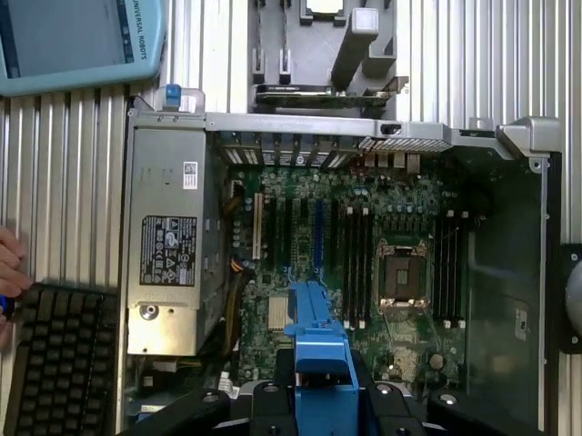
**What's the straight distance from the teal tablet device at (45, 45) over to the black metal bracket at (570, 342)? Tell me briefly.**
Best guess: 83.4 cm.

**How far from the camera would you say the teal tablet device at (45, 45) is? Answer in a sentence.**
The teal tablet device at (45, 45) sits about 46.5 cm away.

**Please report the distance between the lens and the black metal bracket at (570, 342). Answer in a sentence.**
That's 51.2 cm.

